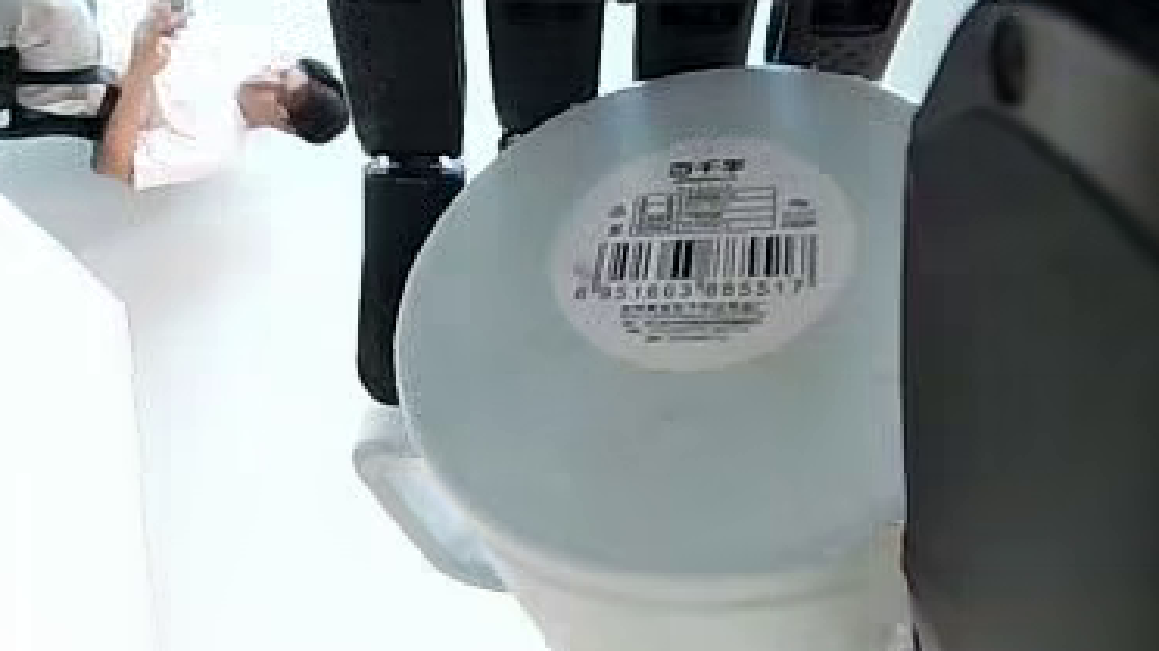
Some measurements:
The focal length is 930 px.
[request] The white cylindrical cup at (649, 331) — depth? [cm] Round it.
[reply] about 9 cm
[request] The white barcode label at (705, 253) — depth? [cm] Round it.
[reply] about 9 cm
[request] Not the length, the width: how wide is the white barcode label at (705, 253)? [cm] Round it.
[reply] about 3 cm
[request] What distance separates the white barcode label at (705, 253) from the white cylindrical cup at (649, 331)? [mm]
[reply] about 10 mm
